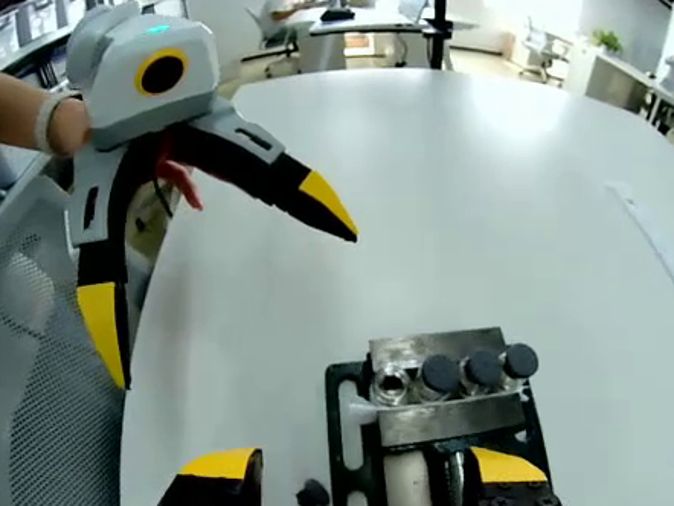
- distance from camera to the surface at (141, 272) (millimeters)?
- 280 millimeters
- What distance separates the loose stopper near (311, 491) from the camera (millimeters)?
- 146 millimeters
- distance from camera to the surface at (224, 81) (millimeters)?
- 3349 millimeters
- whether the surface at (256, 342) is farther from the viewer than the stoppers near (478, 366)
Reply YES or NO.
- YES
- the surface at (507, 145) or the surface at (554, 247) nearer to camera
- the surface at (554, 247)
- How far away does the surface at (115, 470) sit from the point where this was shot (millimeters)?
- 181 millimeters
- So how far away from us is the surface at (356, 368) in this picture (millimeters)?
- 200 millimeters
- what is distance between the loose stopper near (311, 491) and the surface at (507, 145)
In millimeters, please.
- 460 millimeters
